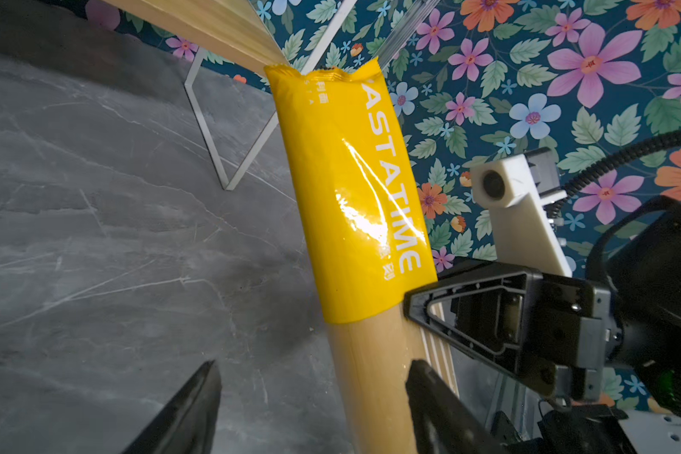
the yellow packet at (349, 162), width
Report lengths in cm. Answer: About 7.6 centimeters
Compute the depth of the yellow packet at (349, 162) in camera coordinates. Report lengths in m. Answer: About 0.173 meters
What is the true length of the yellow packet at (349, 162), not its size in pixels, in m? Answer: About 0.140 meters
